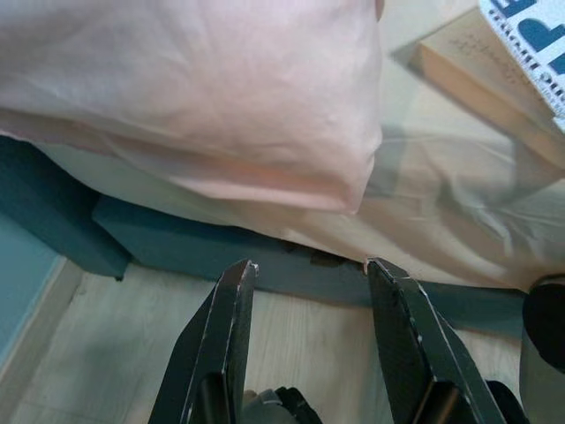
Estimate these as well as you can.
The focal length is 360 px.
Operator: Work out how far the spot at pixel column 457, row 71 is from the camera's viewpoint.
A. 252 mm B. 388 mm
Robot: A
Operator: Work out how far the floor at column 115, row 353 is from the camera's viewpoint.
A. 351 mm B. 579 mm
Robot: B
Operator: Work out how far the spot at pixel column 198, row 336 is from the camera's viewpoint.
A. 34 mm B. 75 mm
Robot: B
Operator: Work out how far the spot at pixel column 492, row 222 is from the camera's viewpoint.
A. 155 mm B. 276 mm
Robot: B
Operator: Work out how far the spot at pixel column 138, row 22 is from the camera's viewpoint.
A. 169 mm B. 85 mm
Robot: A
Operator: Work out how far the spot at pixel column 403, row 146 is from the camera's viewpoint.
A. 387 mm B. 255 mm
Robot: B
